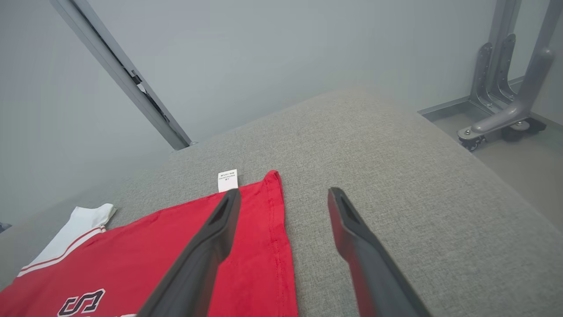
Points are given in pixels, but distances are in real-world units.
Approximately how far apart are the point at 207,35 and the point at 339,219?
0.61m

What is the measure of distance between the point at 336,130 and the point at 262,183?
0.436 ft

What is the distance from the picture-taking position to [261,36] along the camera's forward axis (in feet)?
1.78

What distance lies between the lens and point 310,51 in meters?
0.57

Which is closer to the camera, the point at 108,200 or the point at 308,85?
the point at 108,200

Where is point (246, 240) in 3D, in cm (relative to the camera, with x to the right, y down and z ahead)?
(-3.5, 6.4, 21.6)

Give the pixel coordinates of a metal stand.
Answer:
[501,101]

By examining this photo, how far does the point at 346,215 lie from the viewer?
0.09 meters

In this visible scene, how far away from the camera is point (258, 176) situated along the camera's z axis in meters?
0.28

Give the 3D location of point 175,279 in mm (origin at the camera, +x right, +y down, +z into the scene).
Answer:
(-30, 29, 61)

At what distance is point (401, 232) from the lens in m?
0.18

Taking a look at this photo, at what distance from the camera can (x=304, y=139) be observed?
31.3cm

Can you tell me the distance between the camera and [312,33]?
1.796ft

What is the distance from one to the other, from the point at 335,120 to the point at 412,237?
0.20 meters

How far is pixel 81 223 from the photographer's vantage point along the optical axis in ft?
1.08

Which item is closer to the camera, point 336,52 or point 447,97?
point 336,52

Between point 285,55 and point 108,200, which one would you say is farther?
point 285,55

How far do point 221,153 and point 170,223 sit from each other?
13.9cm
